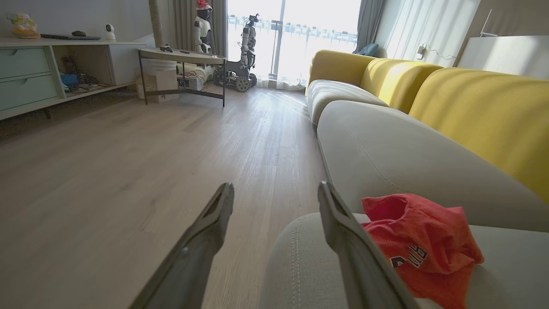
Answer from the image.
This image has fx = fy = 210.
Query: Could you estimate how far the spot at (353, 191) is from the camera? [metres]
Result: Roughly 0.72 metres from the viewpoint.
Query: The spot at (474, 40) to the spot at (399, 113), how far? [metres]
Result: Close to 0.87 metres.
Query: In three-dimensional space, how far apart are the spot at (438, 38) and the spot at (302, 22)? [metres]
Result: approx 2.18 metres
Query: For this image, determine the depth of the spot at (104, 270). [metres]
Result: Close to 0.61 metres.
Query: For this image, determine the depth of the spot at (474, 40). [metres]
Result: 1.42 metres.
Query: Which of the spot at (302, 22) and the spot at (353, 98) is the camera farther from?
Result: That's the spot at (302, 22).
